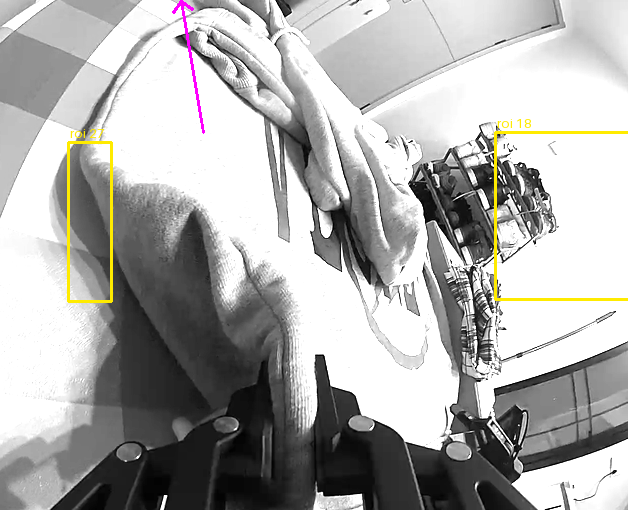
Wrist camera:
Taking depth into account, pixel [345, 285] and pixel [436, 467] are two hundred forty-seven millimetres apart.
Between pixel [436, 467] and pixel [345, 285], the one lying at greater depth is pixel [345, 285].
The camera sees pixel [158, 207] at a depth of one hundred nineteen millimetres.
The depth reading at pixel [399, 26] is one thousand six hundred thirty-nine millimetres.
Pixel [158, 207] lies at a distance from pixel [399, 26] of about two thousand two hundred thirteen millimetres.
